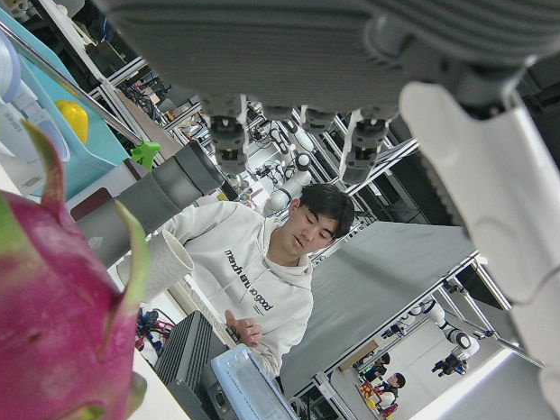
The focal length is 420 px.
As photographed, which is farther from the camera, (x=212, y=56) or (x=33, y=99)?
(x=33, y=99)

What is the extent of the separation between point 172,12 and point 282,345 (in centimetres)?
131.7

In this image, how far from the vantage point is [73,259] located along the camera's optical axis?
15.7 cm

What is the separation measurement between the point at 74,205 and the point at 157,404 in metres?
0.392

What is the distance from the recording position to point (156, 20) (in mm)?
85

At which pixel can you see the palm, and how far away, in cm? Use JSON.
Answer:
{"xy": [351, 46], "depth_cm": 8.7}

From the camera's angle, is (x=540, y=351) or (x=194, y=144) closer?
(x=540, y=351)

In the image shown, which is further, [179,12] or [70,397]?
[70,397]

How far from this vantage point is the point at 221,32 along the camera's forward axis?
86mm

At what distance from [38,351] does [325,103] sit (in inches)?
4.63

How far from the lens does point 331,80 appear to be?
0.319ft

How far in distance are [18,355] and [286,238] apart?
119.8 centimetres

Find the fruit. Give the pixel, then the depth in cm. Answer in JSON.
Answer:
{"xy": [45, 325], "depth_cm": 13.5}

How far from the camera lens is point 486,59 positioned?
0.072 metres

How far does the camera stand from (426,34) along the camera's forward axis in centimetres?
7.2

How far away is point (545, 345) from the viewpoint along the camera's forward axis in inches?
3.70

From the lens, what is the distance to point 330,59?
0.091m

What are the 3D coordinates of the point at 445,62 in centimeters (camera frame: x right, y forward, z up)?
(3.1, 7.9, 2.8)

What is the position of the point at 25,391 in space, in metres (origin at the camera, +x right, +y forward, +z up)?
(-0.079, 0.129, -0.056)
